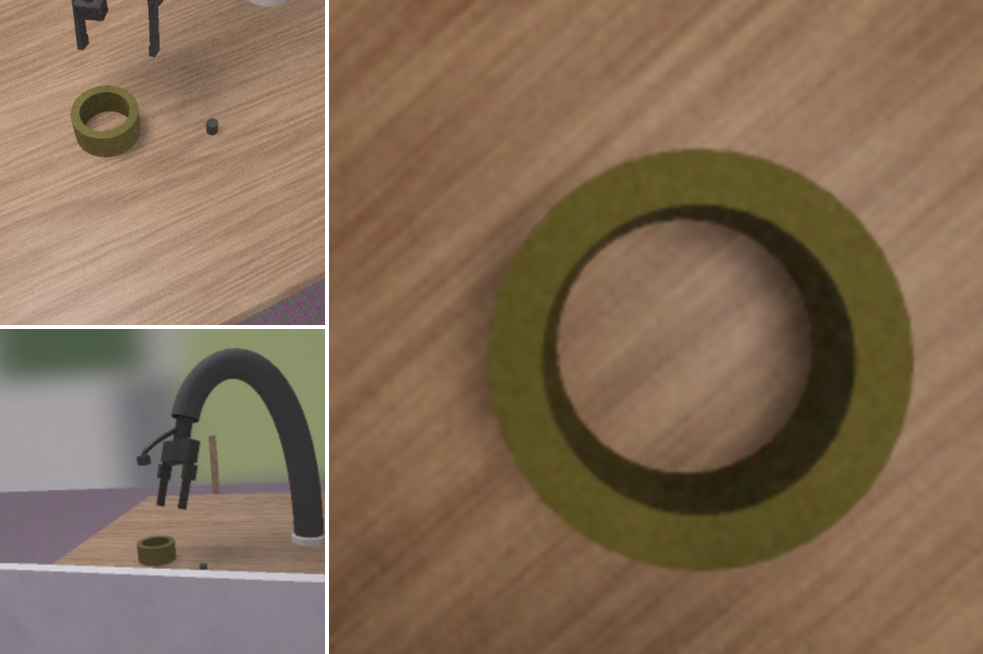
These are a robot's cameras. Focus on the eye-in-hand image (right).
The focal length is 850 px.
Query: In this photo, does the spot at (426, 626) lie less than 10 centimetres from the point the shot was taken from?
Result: No.
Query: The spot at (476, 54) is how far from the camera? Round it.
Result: Around 25 centimetres.
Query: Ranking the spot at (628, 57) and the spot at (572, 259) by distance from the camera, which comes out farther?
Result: The spot at (628, 57).
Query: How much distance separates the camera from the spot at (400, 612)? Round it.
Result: Around 26 centimetres.
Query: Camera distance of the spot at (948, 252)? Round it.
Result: Around 26 centimetres.
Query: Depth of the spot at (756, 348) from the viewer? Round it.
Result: Around 26 centimetres.
